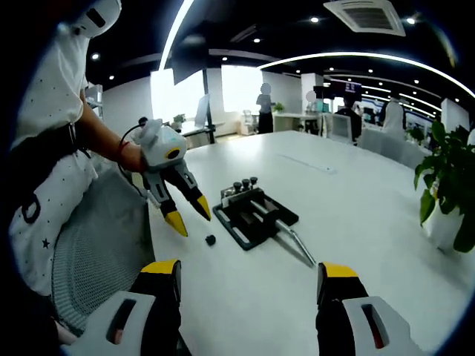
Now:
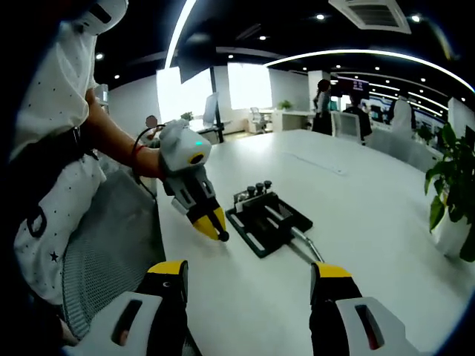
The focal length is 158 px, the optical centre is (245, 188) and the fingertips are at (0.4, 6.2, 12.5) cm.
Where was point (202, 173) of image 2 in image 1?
[183, 167]
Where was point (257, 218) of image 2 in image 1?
[243, 213]
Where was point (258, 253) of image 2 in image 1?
[243, 245]
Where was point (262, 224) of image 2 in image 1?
[247, 218]
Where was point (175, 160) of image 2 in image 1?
[154, 155]
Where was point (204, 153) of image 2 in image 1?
[180, 148]
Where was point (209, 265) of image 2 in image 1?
[196, 259]
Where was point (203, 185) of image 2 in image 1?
[185, 177]
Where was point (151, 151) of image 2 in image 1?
[135, 147]
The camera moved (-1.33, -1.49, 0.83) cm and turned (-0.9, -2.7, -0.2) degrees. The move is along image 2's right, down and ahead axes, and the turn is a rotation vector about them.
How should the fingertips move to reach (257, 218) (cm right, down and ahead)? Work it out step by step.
Match in image 1: (243, 213)
Lens distortion: small
Corrected for the turn = (243, 213) rotated by (0.9, 2.7, 0.2) degrees = (250, 210)
Parallax in y = 210 - 218 = -8 px, too small to triangulate
Depth: about 30.8 cm
Right of the camera: about 2.5 cm
Down from the camera: about 5.8 cm
Offset = (right, down, depth) - fingertips = (2.5, 5.8, 30.8) - (0.4, 6.2, 12.5) = (2.1, -0.4, 18.3) cm
Between the fingers? no
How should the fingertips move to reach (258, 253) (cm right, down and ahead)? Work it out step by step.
Match in image 1: (243, 245)
Lens distortion: too large to triangulate
Depth: about 25.7 cm
Right of the camera: about 2.3 cm
Down from the camera: about 11.1 cm
Offset = (right, down, depth) - fingertips = (2.3, 11.1, 25.7) - (0.4, 6.2, 12.5) = (1.9, 4.9, 13.2) cm
Between the fingers? no
